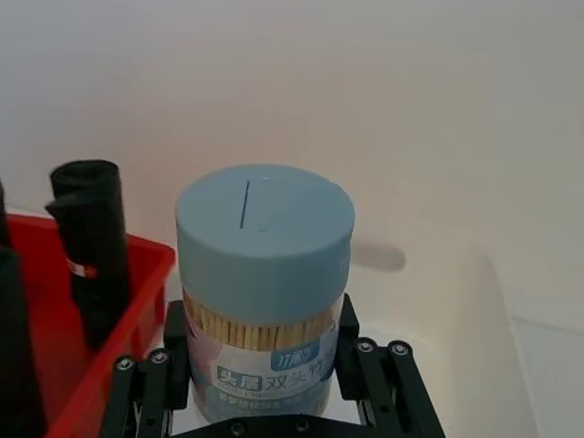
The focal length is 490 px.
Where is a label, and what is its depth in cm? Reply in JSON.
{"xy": [240, 381], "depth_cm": 12.2}
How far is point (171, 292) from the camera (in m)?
0.46
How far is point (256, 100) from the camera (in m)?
0.44
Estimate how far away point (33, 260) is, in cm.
45.4
